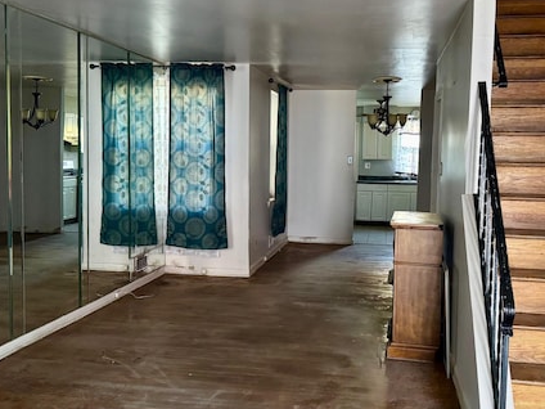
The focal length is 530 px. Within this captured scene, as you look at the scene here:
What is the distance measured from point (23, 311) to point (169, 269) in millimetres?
2181

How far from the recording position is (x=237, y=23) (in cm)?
395

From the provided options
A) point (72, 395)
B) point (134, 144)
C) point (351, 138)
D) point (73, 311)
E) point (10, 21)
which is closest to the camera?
point (72, 395)

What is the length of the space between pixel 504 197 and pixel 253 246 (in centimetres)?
337

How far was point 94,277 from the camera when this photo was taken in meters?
5.26

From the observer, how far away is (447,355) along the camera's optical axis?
11.1ft

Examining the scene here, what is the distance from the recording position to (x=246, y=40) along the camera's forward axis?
453cm

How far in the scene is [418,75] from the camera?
20.6 feet

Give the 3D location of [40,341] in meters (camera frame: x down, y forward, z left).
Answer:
(0.99, 3.99, 1.68)

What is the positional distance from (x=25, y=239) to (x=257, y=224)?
2.85 meters

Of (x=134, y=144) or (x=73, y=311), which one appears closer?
(x=73, y=311)

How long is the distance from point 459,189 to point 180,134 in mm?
3276

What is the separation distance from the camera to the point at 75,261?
4.74 m

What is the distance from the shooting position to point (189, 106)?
571 centimetres

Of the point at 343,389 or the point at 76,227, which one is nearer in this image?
the point at 343,389

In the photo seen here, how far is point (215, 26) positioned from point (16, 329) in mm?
2631

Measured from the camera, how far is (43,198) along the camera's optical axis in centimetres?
434

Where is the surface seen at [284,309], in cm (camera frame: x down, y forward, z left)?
(93, 478, -11)

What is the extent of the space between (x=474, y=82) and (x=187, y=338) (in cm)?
269

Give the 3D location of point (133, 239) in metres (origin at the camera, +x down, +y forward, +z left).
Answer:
(0.36, 5.59, 1.43)

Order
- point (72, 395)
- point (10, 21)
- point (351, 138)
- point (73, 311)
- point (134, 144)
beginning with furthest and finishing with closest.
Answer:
point (351, 138)
point (134, 144)
point (73, 311)
point (10, 21)
point (72, 395)

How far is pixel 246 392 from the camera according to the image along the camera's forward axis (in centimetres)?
313

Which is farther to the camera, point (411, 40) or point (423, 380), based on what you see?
point (411, 40)
